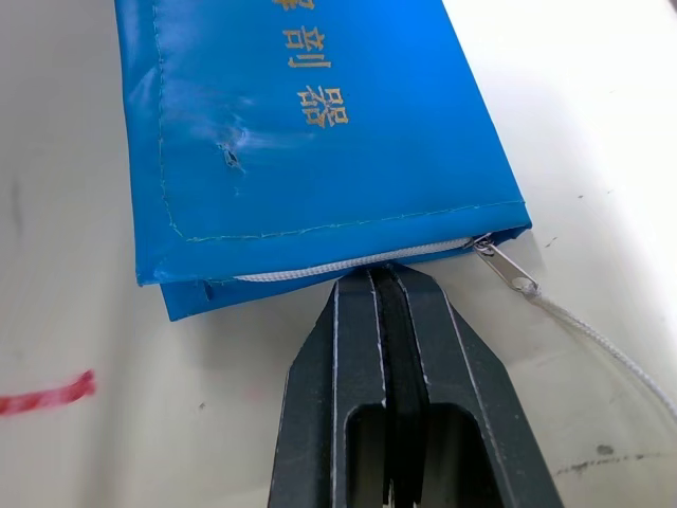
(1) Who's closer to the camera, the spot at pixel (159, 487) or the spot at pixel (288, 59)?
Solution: the spot at pixel (159, 487)
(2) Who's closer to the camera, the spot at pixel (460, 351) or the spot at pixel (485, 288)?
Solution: the spot at pixel (460, 351)
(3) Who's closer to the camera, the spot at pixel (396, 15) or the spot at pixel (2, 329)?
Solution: the spot at pixel (2, 329)
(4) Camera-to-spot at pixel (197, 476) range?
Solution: 8.4 centimetres
